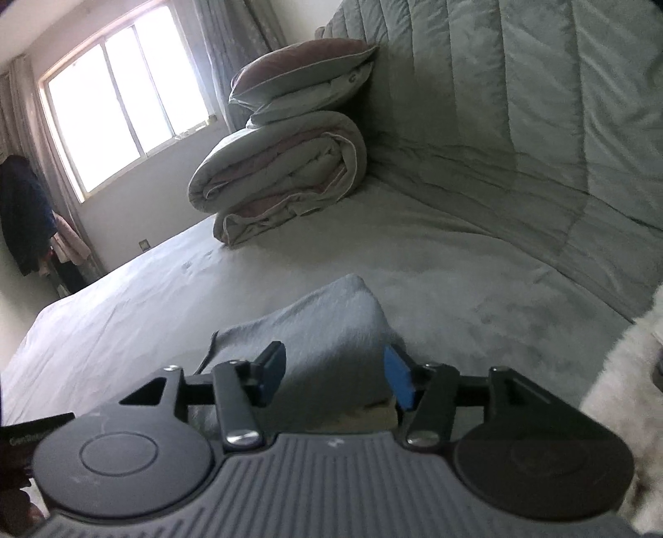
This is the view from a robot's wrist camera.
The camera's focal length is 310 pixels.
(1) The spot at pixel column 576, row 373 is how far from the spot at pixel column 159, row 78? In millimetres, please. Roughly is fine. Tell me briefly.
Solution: About 2607 millimetres.
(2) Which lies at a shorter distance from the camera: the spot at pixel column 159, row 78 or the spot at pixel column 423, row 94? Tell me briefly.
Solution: Should be the spot at pixel column 423, row 94.
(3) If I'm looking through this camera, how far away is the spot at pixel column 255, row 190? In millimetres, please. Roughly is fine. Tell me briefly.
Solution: The camera is 757 millimetres from the spot at pixel column 255, row 190.
